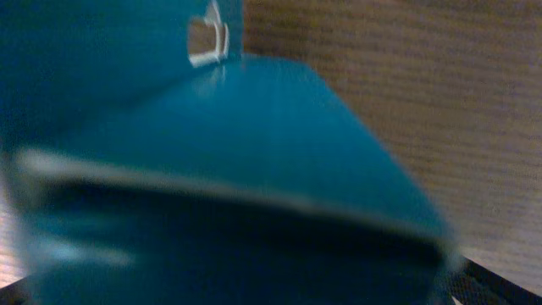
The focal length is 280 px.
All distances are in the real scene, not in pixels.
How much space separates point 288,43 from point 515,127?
0.08 metres

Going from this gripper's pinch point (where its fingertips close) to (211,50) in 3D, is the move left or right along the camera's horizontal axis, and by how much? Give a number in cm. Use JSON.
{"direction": "left", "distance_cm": 1.8}

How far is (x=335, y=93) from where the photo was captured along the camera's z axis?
0.09 metres

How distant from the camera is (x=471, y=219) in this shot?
0.10m

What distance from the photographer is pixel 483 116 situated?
8.5 cm

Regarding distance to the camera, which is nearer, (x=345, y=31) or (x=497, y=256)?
(x=345, y=31)

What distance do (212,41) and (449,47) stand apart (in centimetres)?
7.0

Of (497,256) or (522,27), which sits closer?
(522,27)

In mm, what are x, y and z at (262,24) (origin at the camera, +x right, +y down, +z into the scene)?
(-3, -38, 81)

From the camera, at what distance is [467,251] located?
0.340 ft

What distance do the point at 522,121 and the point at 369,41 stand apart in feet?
0.18

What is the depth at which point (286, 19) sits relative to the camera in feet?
0.26

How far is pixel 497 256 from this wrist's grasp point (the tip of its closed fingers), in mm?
87

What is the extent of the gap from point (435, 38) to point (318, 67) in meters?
0.03

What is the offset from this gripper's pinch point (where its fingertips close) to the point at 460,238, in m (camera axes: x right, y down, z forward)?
(0.071, -0.002, 0.007)

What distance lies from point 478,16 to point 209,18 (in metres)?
0.08

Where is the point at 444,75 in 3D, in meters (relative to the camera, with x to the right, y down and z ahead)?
(0.051, -0.023, 0.082)

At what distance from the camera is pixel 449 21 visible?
77 millimetres

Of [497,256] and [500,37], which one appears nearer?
[500,37]

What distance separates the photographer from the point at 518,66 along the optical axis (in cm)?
7.9

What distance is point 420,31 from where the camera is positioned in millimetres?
78

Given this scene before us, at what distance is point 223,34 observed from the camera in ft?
0.27

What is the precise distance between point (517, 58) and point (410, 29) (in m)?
0.03

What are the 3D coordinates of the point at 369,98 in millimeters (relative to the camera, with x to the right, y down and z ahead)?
(30, -17, 86)
